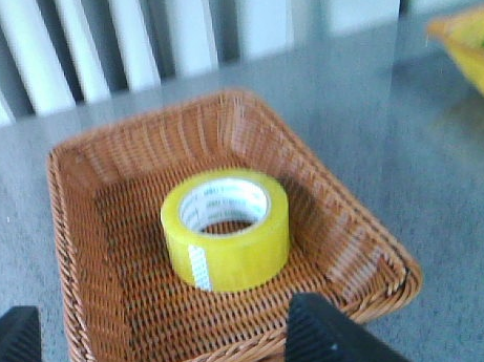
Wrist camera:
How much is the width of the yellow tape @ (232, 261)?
about 0.103 metres
